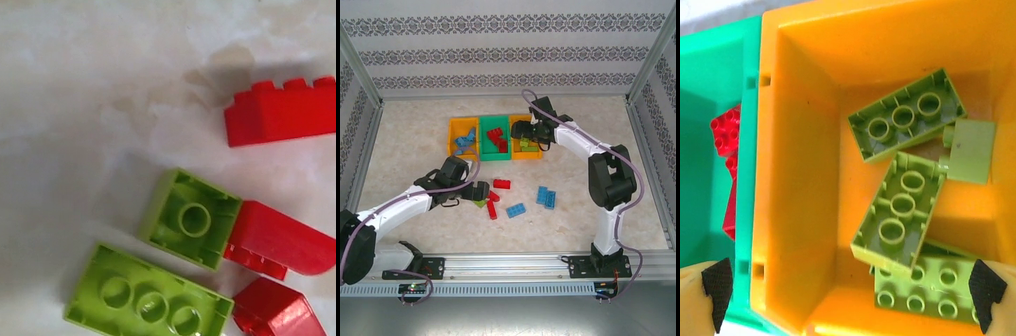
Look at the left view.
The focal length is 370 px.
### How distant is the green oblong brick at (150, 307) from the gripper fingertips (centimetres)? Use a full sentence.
Measured from the fingertips, the green oblong brick at (150, 307) is 6.3 cm away.

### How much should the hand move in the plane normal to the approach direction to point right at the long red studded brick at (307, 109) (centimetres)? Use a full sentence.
For the TCP to aim directly at the long red studded brick at (307, 109), the required in-plane correction is 6.1 cm right and 2.5 cm up.

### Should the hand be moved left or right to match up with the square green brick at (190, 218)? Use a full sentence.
With respect to the fingers, the square green brick at (190, 218) is located on the right.

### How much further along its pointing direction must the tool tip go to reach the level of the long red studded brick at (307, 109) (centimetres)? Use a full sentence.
The along-axis distance from the fingertips to the long red studded brick at (307, 109) works out to 8.0 cm.

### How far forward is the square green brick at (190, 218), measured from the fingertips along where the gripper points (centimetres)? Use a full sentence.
Along the gripper's pointing direction, the square green brick at (190, 218) lies ahead of the fingertips by 5.7 cm.

